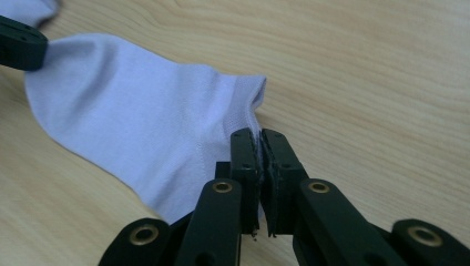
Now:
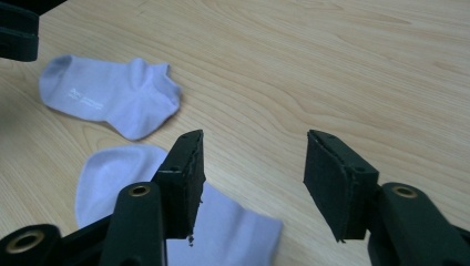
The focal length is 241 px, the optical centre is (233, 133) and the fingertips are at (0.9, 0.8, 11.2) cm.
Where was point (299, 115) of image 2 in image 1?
[173, 10]
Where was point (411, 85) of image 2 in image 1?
out of view
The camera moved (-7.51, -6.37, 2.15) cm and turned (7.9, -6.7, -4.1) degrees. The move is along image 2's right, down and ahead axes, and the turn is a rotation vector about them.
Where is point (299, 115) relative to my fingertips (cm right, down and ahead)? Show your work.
Match in image 1: (173, 10)
Lens distortion: small
With the camera's turn undone = (173, 10) rotated by (-7.9, 6.7, 4.1) degrees = (212, 49)
Shift in x = 212 - 299 = -87 px
Pixels from centre = 212 - 233 = -21 px
Depth = (focal length * move right - pixels from centre * move ahead) / shift = (241 * (-7.51) - (-21) * 2.15) / (-87) = (-1809.91 - (-45.15)) / (-87) = -1764.76 / (-87) = 20.3 cm
Right of the camera = (x - centre x) * depth / focal length = (299 - 233) * 20.3 / 241 = 5.6 cm
Down from the camera = (y - centre y) * depth / focal length = (115 - 133) * 20.3 / 241 = -1.5 cm
Offset = (right, down, depth) - fingertips = (5.6, -1.5, 20.3) - (0.9, 0.8, 11.2) = (4.7, -2.3, 9.1) cm
Would the fingertips close on that exact spot? no
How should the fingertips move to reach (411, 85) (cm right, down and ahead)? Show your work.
Match in image 1: out of view, so can't triangulate
Estimated depth ≈ 20.1 cm
Right of the camera ≈ 15.0 cm
Down from the camera ≈ -4.0 cm
Offset = (right, down, depth) - fingertips = (15.0, -4.0, 20.1) - (0.9, 0.8, 11.2) = (14.1, -4.8, 8.9) cm
Would the fingertips close on that exact spot? no
